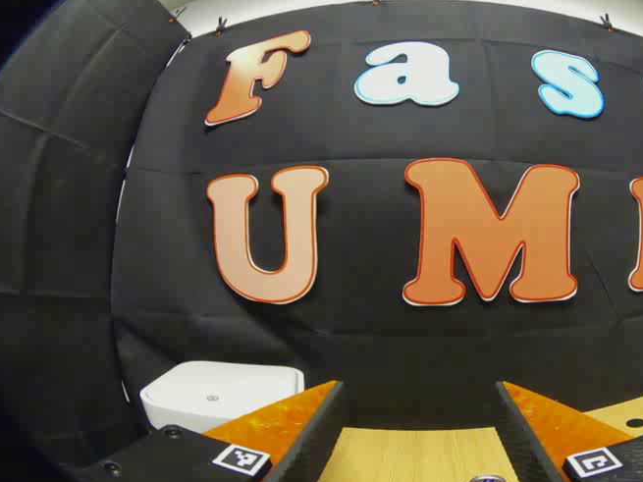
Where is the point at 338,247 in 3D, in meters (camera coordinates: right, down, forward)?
(0.034, 0.016, 0.650)

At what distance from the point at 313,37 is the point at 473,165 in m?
0.636

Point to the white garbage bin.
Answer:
(220, 393)

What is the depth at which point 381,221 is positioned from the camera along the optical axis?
620mm

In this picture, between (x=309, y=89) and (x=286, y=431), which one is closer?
(x=286, y=431)

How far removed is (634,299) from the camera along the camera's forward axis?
419mm

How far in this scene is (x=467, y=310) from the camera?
1.857 feet

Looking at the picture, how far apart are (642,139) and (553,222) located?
0.375 meters

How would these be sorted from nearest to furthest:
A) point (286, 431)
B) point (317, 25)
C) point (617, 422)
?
point (286, 431) → point (617, 422) → point (317, 25)

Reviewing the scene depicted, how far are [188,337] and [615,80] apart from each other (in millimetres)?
1367

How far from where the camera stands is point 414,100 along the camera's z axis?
0.628 metres

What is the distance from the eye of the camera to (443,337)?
0.585 meters

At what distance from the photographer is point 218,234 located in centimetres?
75.7

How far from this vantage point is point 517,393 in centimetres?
10.8

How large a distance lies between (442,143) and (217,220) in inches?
22.14

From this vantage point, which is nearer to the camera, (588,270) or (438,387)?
(588,270)

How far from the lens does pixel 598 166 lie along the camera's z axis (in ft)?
1.533

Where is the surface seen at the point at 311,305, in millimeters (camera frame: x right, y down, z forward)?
(-26, 158, 673)
